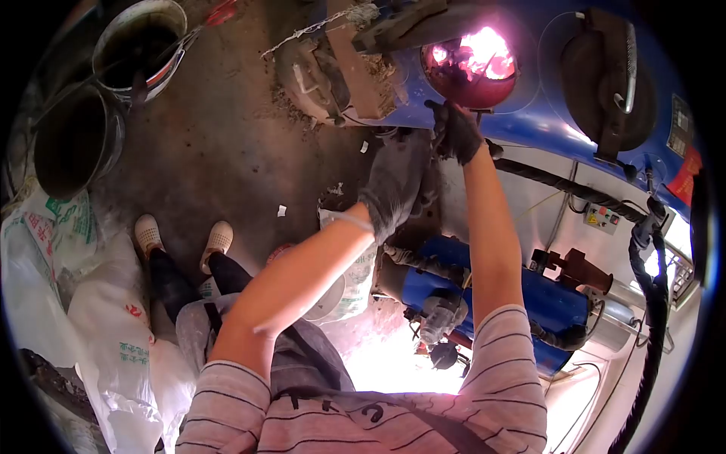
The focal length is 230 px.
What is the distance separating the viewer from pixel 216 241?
35.06 inches

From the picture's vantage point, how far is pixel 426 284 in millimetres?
1684

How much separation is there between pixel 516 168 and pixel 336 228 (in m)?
1.35

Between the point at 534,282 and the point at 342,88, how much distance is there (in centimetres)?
212.3

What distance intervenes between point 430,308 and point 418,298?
0.55m

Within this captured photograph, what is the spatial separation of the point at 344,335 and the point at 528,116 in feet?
6.76

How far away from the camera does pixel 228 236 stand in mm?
938

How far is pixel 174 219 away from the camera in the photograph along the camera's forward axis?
2.277ft

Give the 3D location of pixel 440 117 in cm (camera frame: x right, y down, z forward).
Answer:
(13.6, -17.6, 32.1)

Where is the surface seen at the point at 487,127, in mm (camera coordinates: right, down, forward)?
(417, -319, 594)

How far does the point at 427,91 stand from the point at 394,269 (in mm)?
1497

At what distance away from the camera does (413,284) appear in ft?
5.95

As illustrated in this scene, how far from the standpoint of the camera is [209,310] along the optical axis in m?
0.46

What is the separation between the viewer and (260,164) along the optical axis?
99.1 cm

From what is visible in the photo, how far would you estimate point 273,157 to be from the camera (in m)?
1.02

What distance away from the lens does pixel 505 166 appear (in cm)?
116.8

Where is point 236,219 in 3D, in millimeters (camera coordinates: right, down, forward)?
(-538, -45, 975)
